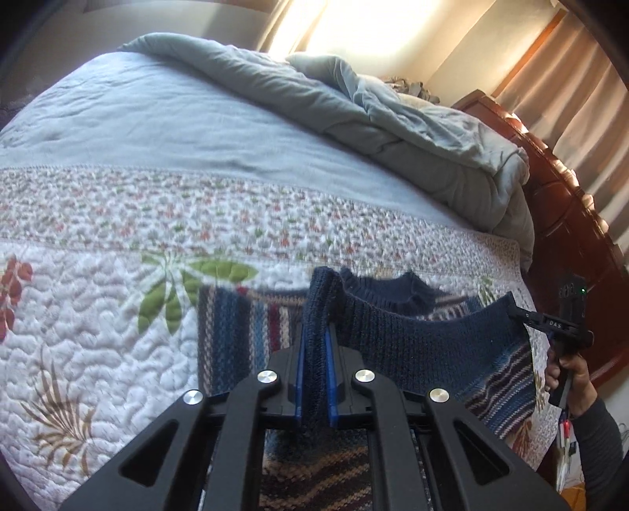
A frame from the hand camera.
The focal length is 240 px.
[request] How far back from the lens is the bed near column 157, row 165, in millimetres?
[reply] 291 millimetres.
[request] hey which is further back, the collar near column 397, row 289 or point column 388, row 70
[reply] Point column 388, row 70.
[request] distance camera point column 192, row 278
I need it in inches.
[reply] 8.8 inches.
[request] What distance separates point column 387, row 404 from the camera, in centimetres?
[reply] 6.3 centimetres.
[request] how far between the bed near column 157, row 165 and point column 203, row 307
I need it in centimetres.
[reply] 26.7 centimetres.
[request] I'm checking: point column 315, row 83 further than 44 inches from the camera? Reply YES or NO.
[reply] NO.
